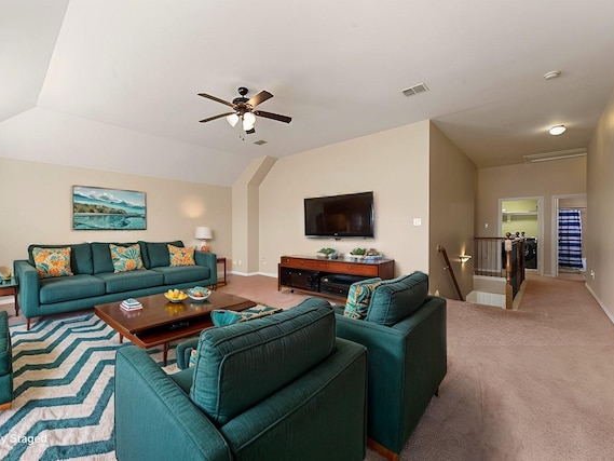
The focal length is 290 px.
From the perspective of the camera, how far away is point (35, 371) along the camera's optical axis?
7.19ft

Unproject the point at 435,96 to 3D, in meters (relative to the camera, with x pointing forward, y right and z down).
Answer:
(3.59, 1.53, -1.61)

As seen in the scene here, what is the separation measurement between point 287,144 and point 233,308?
142 inches

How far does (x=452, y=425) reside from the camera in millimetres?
1771

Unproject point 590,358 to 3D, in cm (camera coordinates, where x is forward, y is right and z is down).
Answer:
(265, 244, 111)

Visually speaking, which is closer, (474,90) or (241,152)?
(474,90)

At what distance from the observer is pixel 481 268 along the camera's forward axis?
7.84m

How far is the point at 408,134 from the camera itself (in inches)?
181

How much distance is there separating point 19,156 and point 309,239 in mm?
4797

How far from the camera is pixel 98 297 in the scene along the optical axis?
370cm

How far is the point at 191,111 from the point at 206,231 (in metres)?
2.89

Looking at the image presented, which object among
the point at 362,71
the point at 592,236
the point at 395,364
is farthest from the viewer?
the point at 592,236

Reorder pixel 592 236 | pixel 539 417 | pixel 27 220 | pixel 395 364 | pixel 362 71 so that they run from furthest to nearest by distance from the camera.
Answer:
pixel 592 236, pixel 27 220, pixel 362 71, pixel 539 417, pixel 395 364

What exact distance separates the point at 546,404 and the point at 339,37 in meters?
3.07

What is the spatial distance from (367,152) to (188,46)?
332 cm

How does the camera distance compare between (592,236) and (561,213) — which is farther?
(561,213)

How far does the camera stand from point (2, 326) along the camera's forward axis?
80.3 inches

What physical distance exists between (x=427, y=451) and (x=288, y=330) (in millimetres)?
1202

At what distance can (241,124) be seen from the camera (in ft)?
14.6

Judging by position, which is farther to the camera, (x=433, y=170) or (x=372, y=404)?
(x=433, y=170)

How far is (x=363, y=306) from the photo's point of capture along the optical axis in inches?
66.1

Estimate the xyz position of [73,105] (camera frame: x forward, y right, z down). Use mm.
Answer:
(3505, -2900, -1557)

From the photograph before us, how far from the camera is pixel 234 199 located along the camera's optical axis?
704 cm
